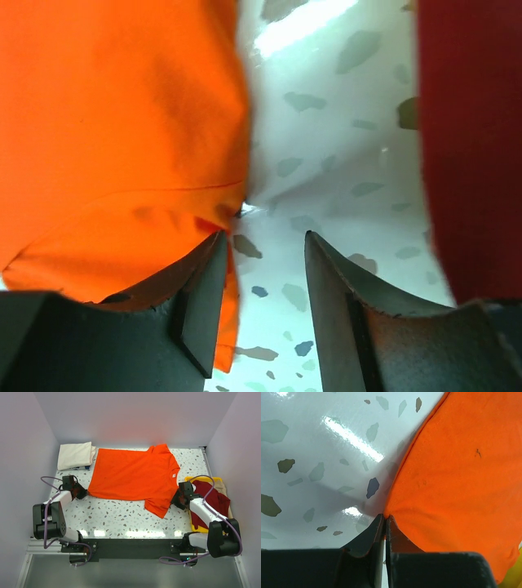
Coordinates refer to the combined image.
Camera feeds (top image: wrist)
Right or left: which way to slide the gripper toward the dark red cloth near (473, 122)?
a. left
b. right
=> b
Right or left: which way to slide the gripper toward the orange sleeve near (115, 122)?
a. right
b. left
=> b
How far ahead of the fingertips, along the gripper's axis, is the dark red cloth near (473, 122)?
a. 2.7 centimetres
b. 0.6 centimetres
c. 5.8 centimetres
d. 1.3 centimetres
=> a
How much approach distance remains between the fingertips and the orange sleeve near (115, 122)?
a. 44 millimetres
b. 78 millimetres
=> a
